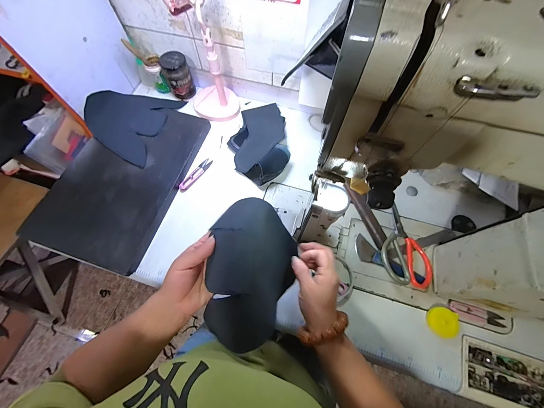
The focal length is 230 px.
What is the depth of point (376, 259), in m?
0.456
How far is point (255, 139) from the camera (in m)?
0.530
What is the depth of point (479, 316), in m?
0.416
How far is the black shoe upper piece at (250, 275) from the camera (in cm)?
32.0
